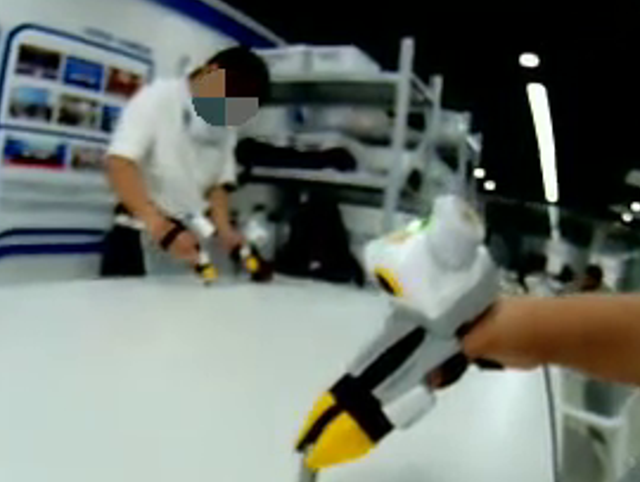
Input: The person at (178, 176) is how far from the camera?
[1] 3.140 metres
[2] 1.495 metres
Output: 2
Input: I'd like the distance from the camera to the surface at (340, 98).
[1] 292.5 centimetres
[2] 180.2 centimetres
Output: 1
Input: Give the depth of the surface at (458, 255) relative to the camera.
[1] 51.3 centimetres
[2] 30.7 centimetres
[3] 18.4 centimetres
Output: 2
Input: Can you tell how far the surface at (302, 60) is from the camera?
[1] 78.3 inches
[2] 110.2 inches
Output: 2
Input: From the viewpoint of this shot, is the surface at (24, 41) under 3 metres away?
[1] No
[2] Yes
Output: 2
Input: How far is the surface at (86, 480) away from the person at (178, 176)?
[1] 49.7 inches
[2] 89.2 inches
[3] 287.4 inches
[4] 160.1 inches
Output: 1
